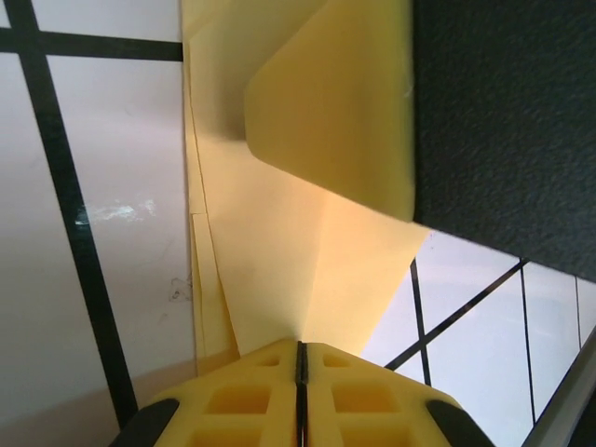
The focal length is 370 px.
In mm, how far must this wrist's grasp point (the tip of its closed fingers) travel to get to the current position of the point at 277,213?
38

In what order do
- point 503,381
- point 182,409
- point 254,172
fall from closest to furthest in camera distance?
point 182,409 → point 254,172 → point 503,381

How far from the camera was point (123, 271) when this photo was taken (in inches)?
2.81

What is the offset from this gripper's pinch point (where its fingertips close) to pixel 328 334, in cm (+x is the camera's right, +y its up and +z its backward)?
(0.8, 0.3, -1.2)

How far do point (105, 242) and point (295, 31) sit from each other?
0.07 m

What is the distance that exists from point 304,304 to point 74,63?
7.5 centimetres

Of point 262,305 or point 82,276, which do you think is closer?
point 82,276

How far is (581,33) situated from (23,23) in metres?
0.08

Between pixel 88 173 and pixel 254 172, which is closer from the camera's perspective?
pixel 88 173

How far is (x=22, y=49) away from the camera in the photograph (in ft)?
0.20

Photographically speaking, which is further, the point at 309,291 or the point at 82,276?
the point at 309,291

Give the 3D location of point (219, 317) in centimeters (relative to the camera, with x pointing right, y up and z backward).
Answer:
(-1.8, -2.1, -8.4)

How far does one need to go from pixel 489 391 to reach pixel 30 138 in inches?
7.98

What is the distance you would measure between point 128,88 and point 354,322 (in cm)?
8.7

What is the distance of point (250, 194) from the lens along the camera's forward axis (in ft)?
0.29

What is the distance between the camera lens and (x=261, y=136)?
72 mm

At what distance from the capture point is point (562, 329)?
0.25 meters

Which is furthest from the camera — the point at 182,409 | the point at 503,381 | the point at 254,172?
the point at 503,381

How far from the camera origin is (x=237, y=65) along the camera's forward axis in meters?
0.09

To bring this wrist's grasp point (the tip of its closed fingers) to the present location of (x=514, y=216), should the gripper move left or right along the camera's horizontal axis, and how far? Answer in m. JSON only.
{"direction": "right", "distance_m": 0.027}

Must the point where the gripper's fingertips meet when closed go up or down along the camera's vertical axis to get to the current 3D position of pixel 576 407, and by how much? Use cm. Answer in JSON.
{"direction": "down", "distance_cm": 10.2}

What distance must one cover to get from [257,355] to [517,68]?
0.230ft

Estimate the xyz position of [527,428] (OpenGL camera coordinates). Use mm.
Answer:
(132, -116, -208)

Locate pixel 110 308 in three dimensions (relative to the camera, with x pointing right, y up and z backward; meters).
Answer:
(-0.035, -0.016, -0.070)

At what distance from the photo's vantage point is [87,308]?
0.220 ft

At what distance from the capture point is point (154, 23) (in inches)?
2.93

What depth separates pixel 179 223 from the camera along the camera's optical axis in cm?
7.8
